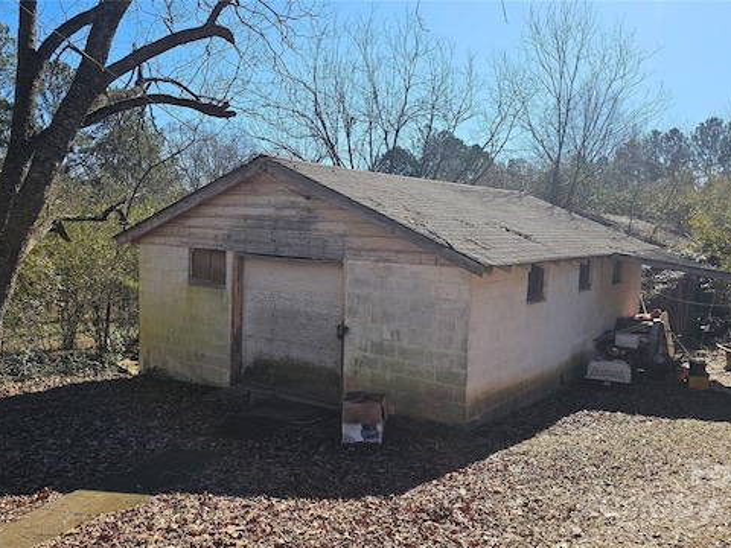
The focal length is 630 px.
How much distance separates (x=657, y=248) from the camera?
54.4 feet

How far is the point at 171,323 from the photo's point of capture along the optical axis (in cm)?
1195

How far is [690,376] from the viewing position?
39.2ft

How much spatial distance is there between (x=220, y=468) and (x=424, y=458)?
2455mm

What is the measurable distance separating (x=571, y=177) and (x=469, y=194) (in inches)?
632

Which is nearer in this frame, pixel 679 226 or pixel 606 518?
pixel 606 518

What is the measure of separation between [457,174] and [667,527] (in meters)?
25.4

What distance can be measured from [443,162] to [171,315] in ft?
68.7

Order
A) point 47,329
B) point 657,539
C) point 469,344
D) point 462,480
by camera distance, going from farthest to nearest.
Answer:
point 47,329 → point 469,344 → point 462,480 → point 657,539

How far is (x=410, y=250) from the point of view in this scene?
8.99 m

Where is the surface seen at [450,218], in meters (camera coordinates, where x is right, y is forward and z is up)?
(1.42, 10.53, 0.93)

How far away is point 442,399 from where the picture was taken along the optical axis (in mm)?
8891

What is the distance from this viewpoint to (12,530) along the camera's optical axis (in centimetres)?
572

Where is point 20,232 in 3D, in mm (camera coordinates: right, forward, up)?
(-5806, 10512, 705)

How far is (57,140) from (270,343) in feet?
16.1

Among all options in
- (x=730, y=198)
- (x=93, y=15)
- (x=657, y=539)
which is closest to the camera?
(x=657, y=539)

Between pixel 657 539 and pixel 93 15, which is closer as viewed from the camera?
pixel 657 539

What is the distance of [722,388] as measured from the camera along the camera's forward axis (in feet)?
38.7

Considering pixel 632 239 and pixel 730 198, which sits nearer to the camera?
pixel 632 239

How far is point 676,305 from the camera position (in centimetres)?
1822

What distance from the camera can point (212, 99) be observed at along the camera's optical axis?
1157 centimetres

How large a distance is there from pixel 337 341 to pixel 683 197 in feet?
72.3

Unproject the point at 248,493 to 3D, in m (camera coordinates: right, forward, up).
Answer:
(-1.22, 6.55, -2.30)
